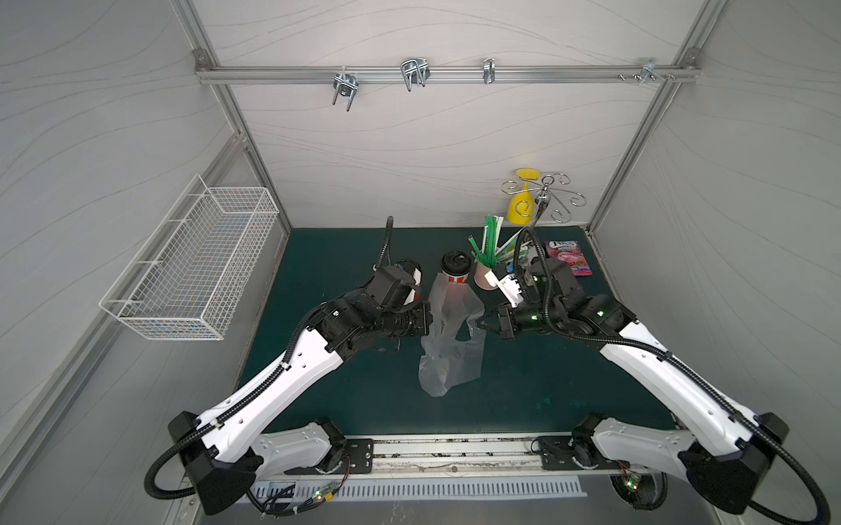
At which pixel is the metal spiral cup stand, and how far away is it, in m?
(545, 193), 0.925 m
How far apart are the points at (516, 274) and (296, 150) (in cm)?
79.3
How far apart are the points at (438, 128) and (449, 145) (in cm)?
7.0
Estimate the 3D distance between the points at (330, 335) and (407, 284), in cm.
14.1
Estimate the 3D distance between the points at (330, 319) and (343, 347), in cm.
5.1
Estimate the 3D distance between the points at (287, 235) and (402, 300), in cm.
90.3
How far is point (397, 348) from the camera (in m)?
0.608
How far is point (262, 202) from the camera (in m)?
0.753
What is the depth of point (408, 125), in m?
0.951
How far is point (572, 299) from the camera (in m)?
0.545
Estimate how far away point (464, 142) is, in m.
1.000
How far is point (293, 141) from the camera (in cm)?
99.0
